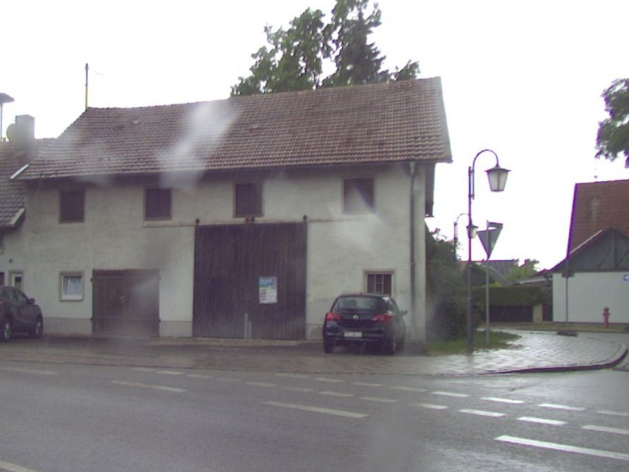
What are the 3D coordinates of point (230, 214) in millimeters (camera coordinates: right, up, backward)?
(-2689, 679, -22540)

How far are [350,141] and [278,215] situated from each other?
10.4 ft

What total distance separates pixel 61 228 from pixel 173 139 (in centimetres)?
506

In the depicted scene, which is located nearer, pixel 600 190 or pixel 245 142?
pixel 245 142

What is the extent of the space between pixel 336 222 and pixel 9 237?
444 inches

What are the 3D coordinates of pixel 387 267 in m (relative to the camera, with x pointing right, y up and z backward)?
(2.05, -0.93, -21.82)

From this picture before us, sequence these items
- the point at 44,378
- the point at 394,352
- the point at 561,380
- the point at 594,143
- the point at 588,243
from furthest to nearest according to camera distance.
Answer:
the point at 588,243 > the point at 594,143 > the point at 394,352 > the point at 561,380 > the point at 44,378

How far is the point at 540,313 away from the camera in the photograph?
42.1m

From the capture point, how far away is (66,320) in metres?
22.9

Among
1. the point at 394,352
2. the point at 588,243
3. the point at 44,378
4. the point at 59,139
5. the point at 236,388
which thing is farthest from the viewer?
the point at 588,243

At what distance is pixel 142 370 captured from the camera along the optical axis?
12.5m

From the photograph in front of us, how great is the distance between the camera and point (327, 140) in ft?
75.8

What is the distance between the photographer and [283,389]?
10.4 metres

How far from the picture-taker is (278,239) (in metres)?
22.2

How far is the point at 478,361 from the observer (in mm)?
15361

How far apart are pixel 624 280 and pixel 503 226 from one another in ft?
61.5

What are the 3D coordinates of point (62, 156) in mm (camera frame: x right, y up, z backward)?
(-9036, 2841, -24474)

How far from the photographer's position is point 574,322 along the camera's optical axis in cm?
4134

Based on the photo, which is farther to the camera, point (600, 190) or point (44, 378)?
point (600, 190)

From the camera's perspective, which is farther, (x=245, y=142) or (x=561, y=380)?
(x=245, y=142)

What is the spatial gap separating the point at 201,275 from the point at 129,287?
2510 mm

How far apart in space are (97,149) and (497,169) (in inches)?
552

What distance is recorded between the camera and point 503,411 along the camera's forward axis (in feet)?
29.4
